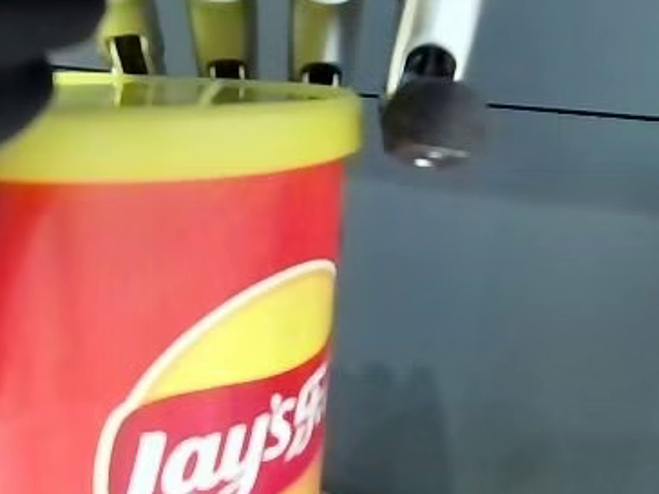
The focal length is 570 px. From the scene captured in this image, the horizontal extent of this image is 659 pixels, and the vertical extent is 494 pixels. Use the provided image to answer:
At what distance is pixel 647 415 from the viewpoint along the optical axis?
28.4cm

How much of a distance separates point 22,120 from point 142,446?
0.046 meters

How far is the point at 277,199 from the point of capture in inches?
2.98

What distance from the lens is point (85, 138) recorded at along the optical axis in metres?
0.063

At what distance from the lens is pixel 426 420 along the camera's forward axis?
1.058 ft

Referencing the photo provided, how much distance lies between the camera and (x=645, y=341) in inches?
10.83

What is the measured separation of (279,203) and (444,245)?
0.224 metres

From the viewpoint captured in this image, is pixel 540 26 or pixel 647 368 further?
pixel 647 368

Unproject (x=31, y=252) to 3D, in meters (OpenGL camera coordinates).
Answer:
(-0.035, -0.001, -0.065)

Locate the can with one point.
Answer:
[171, 368]

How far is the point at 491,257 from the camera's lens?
0.286 meters

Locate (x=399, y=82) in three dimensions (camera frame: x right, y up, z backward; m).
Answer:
(0.014, 0.034, -0.119)

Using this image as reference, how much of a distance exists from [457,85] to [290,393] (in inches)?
2.75

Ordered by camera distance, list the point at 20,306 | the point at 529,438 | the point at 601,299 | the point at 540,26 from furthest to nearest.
the point at 529,438
the point at 601,299
the point at 540,26
the point at 20,306

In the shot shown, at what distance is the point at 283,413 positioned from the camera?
0.283 ft

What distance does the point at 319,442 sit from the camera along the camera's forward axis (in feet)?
0.319

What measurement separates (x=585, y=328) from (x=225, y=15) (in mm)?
225

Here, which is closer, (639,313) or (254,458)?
(254,458)
